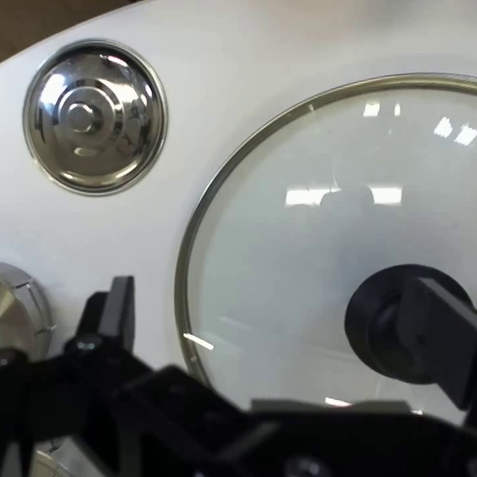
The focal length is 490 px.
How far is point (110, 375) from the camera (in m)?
0.104
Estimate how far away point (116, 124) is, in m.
0.296
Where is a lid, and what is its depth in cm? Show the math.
Location: (95, 101)
Opposite edges: (49, 60), (142, 174)
Apparent size = √((142 − 49)² + (174 − 60)²) = 147 px
Physical size ≈ 9.1 cm
Depth = focal length × physical size ÷ apparent size = 490 × 9.1 ÷ 147 = 30.3 cm
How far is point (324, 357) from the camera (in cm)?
29.3
